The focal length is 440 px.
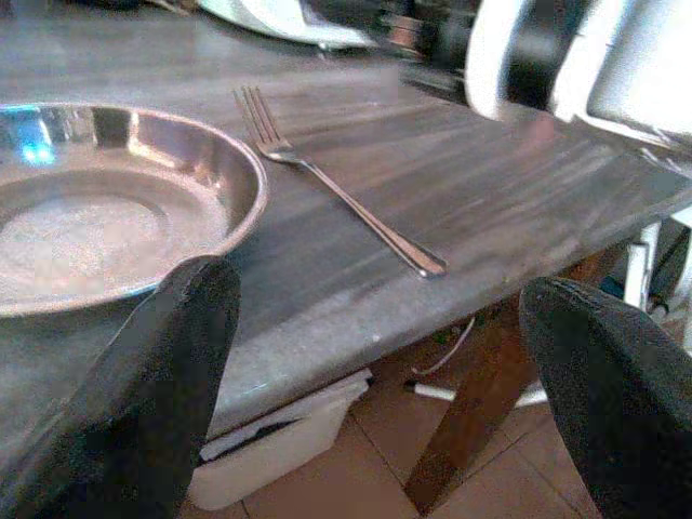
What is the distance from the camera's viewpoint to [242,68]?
16.91 inches

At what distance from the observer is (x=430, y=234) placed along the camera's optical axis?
10.10 inches

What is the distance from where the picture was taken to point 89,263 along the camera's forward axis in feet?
0.62

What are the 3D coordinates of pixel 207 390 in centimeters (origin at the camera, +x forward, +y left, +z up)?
(8.0, 2.6, -2.4)

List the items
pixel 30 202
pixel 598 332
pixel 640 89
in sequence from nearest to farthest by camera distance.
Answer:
pixel 598 332, pixel 640 89, pixel 30 202

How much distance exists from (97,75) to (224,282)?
362 millimetres

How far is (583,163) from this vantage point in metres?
0.39

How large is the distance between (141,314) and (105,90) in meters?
0.34

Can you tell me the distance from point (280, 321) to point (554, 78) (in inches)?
5.45

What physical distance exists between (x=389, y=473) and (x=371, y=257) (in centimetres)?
79.5

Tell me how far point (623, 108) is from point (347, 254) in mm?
134

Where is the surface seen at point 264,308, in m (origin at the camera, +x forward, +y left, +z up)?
(0.190, 0.037, -0.021)

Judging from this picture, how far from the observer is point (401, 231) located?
25.3cm

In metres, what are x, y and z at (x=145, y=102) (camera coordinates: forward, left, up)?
(0.332, 0.156, 0.121)

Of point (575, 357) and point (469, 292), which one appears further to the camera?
point (469, 292)

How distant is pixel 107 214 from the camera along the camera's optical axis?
0.702 feet

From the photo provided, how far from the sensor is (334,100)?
405mm

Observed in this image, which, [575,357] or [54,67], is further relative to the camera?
[54,67]

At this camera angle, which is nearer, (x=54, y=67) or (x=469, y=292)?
(x=469, y=292)

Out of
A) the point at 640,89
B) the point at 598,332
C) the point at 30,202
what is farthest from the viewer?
the point at 30,202

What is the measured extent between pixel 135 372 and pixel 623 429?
0.07 m

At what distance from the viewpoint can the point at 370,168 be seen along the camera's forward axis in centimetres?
30.9

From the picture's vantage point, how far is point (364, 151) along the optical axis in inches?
12.93
